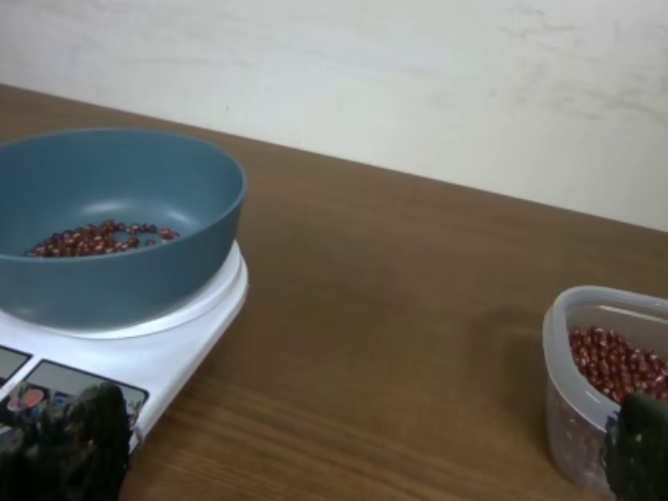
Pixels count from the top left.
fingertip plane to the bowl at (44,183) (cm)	25.3
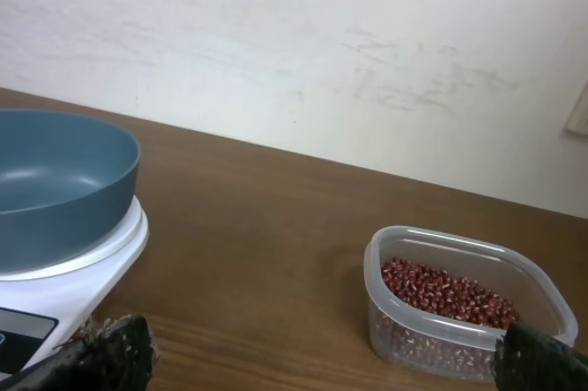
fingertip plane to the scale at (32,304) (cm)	12.5
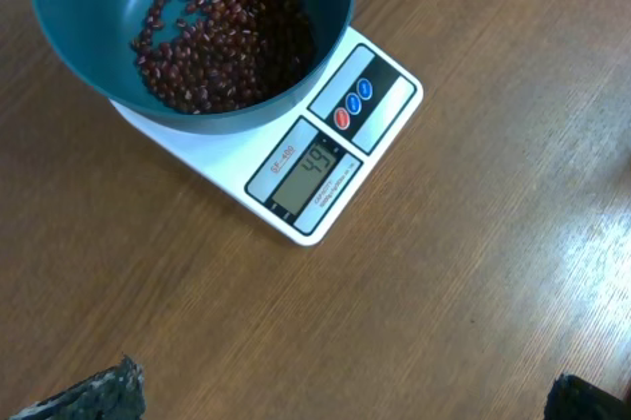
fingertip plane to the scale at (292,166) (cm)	22.3
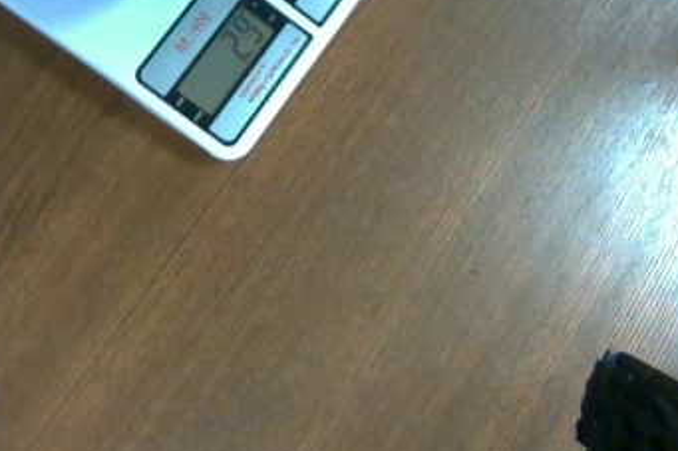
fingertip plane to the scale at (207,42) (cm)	22.3
